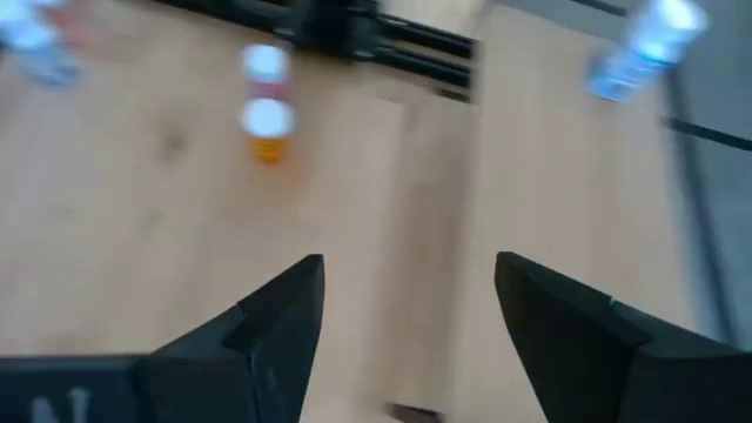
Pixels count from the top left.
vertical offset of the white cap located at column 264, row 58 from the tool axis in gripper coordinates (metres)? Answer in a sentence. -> The TCP, moving up or down in the tool frame to center on the white cap located at column 264, row 58, needs to go 0.064 m up.
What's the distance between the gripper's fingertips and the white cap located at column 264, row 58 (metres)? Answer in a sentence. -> The distance separating the white cap located at column 264, row 58 from the fingertips is 0.362 m.
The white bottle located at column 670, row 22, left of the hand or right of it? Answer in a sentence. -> The side of the gripper that the white bottle located at column 670, row 22 is on is the right.
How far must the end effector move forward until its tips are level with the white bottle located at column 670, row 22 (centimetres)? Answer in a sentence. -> For the fingertips to be even with the white bottle located at column 670, row 22, the arm must advance 24.8 cm.
